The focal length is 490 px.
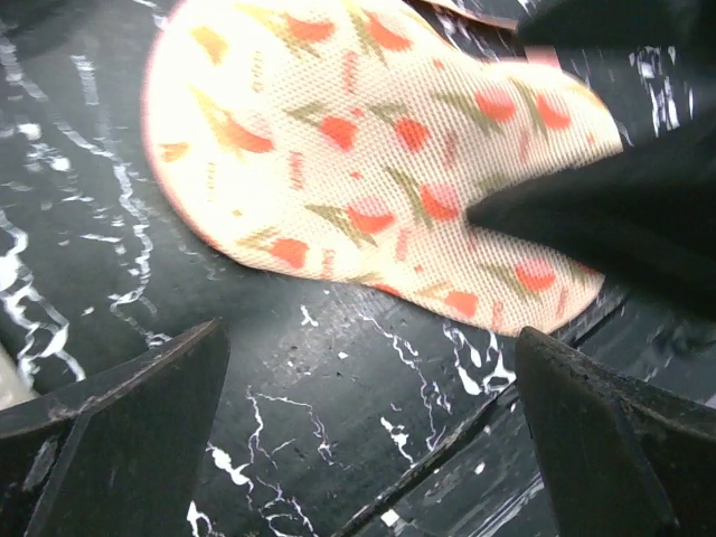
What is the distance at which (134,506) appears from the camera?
9.4 centimetres

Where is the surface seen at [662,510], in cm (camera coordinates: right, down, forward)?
(4.5, 3.6, 6.8)

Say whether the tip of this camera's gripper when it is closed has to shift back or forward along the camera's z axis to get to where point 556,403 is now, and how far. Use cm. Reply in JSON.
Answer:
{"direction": "back", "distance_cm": 3.9}

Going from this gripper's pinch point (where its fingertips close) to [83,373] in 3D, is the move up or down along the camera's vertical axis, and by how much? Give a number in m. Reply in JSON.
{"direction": "down", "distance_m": 0.038}

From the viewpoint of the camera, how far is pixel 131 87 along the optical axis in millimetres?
276

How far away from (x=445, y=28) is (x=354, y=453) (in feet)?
0.972

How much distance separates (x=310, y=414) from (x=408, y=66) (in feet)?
0.722

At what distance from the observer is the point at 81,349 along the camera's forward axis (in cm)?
27.3

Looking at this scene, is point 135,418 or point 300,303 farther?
point 300,303

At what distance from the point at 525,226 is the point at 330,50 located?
0.172m

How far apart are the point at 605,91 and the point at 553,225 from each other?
0.991 feet

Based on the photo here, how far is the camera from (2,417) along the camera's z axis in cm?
7.7

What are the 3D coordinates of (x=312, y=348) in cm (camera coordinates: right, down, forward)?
(-2.9, 5.1, 31.1)

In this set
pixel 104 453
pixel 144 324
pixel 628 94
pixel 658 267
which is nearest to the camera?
pixel 104 453

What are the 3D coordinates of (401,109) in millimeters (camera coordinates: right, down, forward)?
(25, -92, 279)

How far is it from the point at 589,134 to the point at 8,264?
1.157ft

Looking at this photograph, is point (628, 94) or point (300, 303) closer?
point (300, 303)

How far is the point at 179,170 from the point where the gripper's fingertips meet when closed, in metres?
0.147

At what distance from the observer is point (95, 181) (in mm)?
272

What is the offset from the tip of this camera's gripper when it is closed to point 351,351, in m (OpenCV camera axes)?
(-0.007, 0.035, 0.170)

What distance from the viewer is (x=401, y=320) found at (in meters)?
0.328

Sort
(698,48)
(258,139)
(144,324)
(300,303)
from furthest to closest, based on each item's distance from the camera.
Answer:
(300,303) > (144,324) > (258,139) > (698,48)

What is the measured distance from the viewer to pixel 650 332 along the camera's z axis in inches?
15.53

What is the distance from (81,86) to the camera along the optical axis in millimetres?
269

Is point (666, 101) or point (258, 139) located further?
point (666, 101)

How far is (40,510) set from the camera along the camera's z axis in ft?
0.226

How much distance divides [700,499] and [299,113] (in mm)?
248
